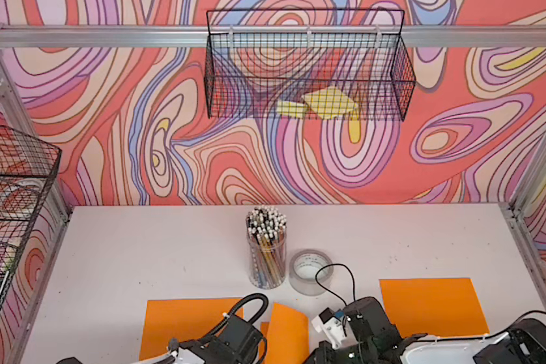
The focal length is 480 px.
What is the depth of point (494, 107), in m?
1.063
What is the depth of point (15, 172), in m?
1.020
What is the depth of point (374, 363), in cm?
75.9
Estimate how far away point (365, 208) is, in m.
1.276
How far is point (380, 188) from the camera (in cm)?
123.5
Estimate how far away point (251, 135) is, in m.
1.119
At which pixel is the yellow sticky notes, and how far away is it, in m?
(329, 101), 0.931 m
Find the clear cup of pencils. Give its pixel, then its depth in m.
(266, 226), 0.947 m
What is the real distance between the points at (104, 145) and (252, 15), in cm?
46.2
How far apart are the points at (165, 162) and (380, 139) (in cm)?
52.2
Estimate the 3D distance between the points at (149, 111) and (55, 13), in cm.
25.2
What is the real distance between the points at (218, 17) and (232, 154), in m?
0.319
